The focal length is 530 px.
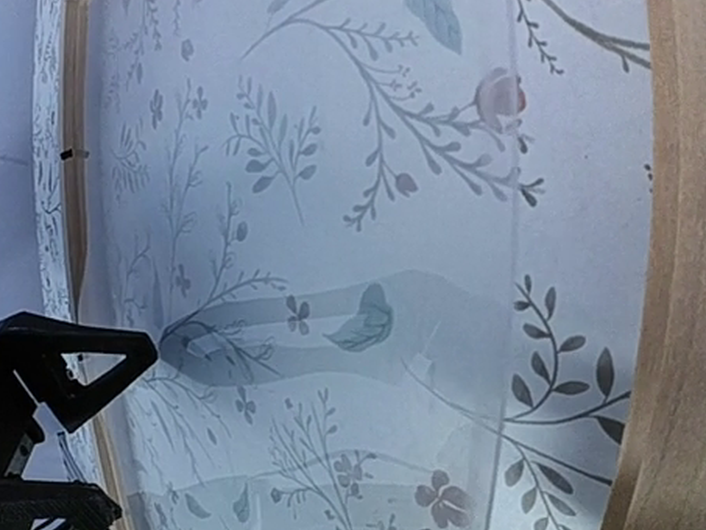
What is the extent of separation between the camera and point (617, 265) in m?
0.085

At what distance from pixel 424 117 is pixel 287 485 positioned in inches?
5.21

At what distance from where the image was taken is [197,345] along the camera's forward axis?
0.706 feet

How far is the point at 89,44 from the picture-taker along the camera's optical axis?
301 mm

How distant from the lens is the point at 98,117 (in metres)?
0.292

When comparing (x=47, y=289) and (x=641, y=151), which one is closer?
(x=641, y=151)

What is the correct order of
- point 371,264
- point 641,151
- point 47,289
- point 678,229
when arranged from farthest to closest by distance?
point 47,289 > point 371,264 > point 641,151 > point 678,229

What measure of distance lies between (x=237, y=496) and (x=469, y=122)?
0.595 feet

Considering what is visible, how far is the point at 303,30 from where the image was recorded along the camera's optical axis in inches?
5.49

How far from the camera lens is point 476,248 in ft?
0.353

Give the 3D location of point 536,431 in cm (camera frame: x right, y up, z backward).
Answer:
(3.8, -3.3, -10.0)

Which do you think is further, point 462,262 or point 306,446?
point 306,446

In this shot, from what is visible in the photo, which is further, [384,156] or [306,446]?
[306,446]

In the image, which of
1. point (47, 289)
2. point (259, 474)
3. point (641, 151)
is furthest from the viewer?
point (47, 289)

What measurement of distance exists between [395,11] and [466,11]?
0.021 meters

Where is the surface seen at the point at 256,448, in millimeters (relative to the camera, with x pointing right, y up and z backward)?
(-36, -68, -189)

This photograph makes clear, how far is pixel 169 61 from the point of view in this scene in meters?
0.207

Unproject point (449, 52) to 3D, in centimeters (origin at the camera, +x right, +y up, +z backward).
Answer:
(2.1, 4.5, -10.5)

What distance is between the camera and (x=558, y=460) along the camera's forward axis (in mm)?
96

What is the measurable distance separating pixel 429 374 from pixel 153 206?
168 mm

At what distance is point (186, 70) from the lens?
7.70 inches

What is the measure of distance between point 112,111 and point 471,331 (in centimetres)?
24.8

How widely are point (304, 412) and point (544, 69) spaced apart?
0.394 feet
